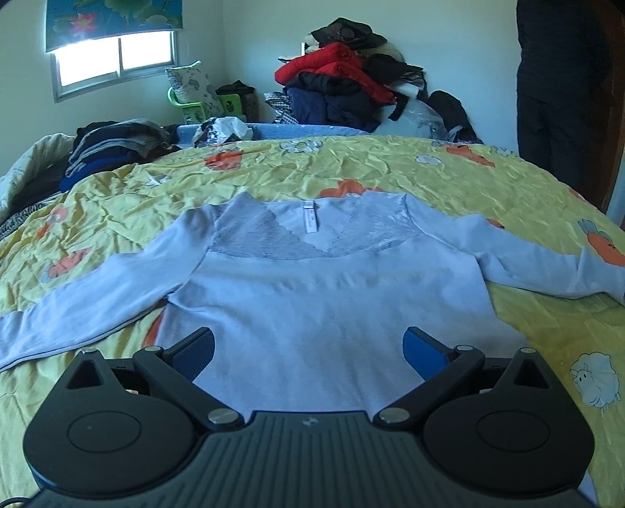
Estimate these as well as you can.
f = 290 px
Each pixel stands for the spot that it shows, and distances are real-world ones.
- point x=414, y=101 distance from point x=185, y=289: 69 inches
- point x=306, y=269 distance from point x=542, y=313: 10 inches
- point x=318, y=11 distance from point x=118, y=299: 96 inches
